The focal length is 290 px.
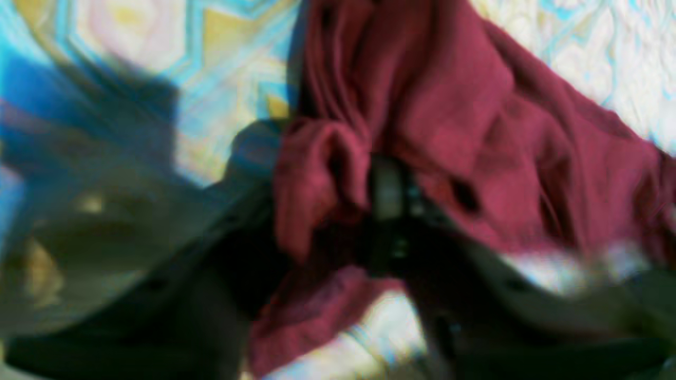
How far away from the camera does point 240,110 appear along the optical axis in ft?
0.294

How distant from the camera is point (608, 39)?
7.46 inches

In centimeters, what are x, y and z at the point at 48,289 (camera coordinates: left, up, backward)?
(8.4, -2.7, -8.0)

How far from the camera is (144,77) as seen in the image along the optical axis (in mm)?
76

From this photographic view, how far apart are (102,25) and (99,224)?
5.3cm

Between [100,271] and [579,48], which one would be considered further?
[579,48]

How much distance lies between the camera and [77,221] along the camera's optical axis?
0.078 meters

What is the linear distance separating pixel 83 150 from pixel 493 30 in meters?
0.164

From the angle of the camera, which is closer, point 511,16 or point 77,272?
point 77,272

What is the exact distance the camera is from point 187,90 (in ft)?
0.266

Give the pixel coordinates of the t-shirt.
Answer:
[475,132]

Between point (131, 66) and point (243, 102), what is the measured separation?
0.029 m

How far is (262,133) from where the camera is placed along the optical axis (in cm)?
9.5

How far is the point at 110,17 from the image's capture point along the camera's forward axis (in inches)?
2.70

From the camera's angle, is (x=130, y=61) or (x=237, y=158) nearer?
(x=130, y=61)

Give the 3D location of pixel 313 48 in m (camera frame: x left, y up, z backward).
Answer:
(0.010, 0.047, -0.093)

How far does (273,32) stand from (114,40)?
41 mm

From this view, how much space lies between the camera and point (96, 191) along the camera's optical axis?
78mm
